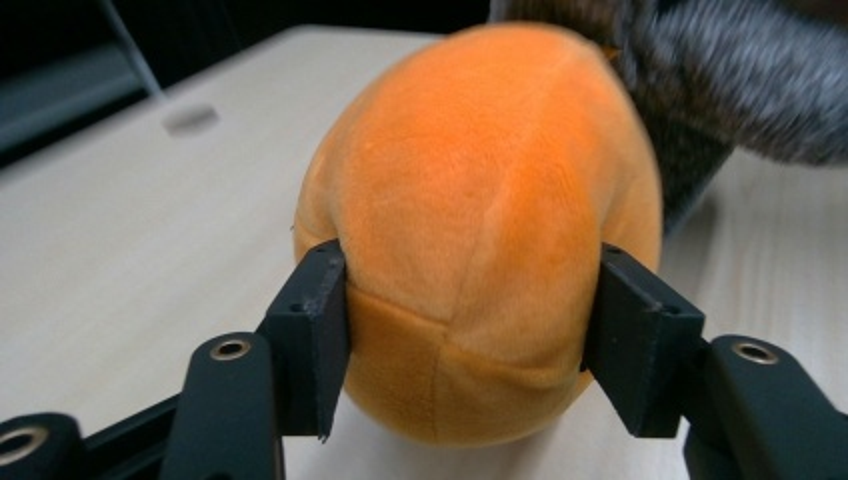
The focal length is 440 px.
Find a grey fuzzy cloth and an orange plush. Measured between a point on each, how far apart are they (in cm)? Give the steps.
Grey fuzzy cloth: pixel (731, 65), depth: about 15.3 cm
Orange plush: pixel (481, 173), depth: about 8.3 cm
Offset in the image plane: about 11.0 cm
Depth offset = 15.3 - 8.3 = 7.0 cm
Distance = sqrt(offset in the image plane^2 + depth offset^2) = sqrt(11.0^2 + 7.0^2) = 13.0 cm
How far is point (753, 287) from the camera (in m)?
0.204
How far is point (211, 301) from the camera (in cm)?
23.9
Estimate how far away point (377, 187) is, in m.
0.087
